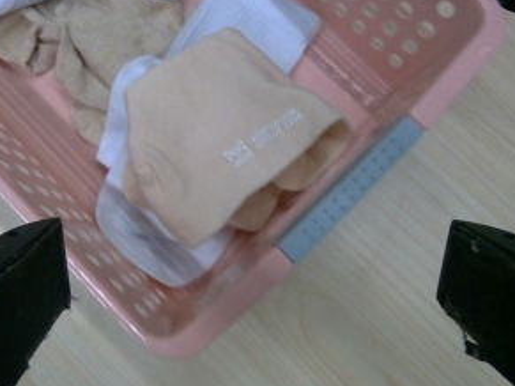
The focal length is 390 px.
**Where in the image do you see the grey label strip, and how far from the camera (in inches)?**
(x=347, y=202), 6.2 inches

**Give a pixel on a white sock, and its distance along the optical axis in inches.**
(x=137, y=234), 8.8 inches

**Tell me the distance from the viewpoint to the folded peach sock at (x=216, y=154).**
7.9 inches

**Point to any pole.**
No pole visible

